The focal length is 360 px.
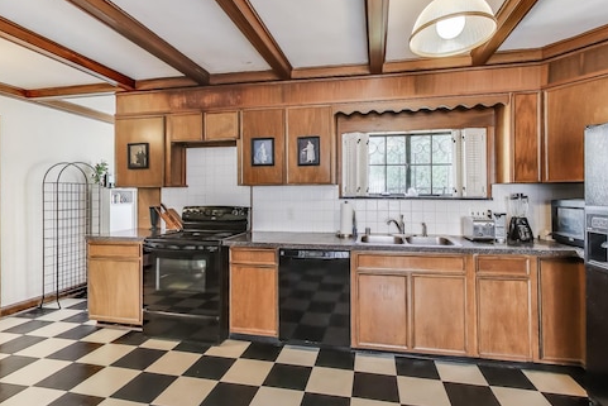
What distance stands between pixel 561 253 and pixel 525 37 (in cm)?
163

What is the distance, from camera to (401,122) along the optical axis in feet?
11.6

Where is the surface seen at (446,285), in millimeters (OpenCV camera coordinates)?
(1083, 627, 2790)

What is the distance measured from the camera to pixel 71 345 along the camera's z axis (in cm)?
300

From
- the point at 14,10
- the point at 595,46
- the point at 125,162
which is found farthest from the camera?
the point at 125,162

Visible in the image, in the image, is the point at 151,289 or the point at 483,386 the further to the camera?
the point at 151,289

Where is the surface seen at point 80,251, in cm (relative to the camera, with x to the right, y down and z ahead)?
(-307, 66, 483)

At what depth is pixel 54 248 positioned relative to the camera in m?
4.44

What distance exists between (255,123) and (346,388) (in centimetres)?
247

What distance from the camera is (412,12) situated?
244 cm

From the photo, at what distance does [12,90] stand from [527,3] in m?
4.75

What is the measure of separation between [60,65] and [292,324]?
3.12 metres

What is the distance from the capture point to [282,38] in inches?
111

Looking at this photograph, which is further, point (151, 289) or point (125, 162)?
point (125, 162)

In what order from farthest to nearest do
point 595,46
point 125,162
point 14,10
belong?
point 125,162 > point 595,46 > point 14,10

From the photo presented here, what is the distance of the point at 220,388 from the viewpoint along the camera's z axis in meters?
2.36

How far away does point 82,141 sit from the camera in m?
4.85

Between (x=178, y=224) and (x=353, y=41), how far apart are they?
8.04ft

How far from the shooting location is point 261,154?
3599mm

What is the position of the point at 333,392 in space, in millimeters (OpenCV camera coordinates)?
(186, 1235, 2342)

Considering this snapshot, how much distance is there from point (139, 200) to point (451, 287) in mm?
3316

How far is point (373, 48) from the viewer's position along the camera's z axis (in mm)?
2803

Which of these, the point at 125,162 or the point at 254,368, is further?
the point at 125,162
